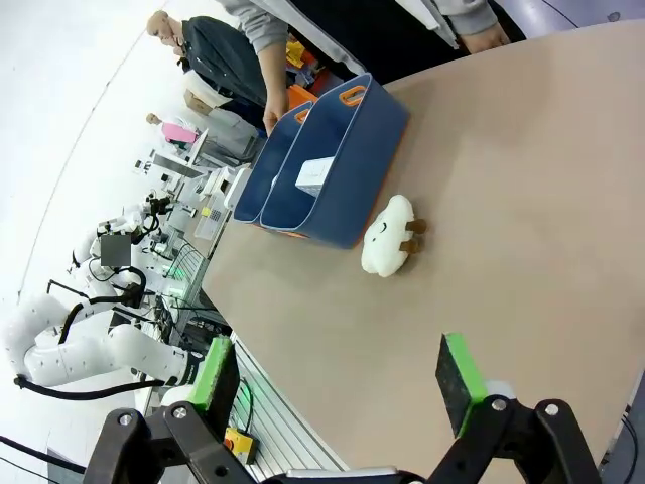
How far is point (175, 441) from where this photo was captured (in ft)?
0.29

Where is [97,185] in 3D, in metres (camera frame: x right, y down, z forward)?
(-3.131, -0.888, 4.332)

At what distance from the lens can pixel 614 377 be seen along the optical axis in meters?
0.20

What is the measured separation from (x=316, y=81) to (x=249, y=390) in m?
3.55

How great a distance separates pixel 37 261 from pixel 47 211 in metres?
0.75

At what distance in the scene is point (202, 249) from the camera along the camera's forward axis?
6.887 ft

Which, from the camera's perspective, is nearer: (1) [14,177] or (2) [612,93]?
(2) [612,93]

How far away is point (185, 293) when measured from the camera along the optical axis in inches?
79.28

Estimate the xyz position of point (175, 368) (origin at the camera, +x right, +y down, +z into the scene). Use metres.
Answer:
(-0.430, 0.349, 0.968)

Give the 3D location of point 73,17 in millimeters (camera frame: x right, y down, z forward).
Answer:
(-3504, -3240, 3465)

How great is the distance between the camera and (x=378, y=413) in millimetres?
378

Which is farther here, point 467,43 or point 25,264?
point 25,264

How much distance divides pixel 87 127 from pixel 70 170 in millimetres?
646

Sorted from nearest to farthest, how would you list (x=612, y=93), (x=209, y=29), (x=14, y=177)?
(x=612, y=93), (x=209, y=29), (x=14, y=177)

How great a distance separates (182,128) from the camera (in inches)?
169.49

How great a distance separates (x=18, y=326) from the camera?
2.465 ft

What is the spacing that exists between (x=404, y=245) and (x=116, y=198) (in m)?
5.04

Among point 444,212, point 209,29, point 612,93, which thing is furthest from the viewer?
point 209,29

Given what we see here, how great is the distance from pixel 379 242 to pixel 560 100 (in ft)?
0.91

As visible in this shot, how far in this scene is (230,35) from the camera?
69.62 inches

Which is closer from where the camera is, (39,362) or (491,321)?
(491,321)

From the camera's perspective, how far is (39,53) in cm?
340.0

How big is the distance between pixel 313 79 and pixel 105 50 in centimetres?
305.2
